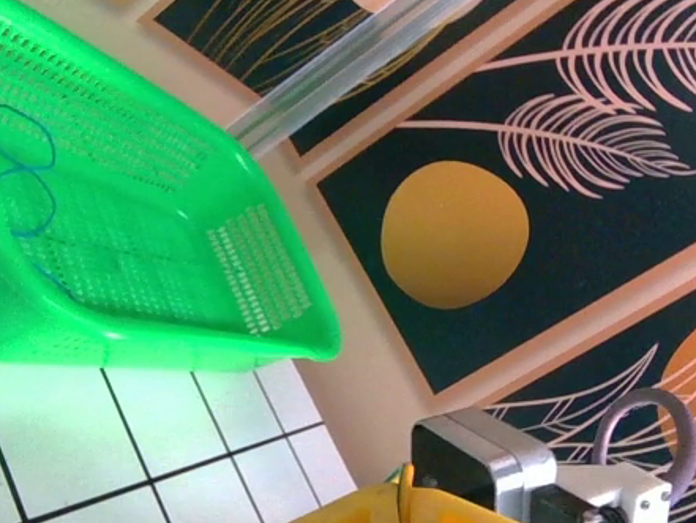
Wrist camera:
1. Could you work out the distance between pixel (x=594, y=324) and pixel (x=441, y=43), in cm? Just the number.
38.6
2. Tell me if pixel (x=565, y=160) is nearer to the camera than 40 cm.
No.
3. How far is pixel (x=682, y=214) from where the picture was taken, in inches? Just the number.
25.6
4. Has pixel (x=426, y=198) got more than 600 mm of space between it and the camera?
Yes.
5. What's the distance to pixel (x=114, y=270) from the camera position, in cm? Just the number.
52.5
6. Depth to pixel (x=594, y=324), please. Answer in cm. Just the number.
67.4
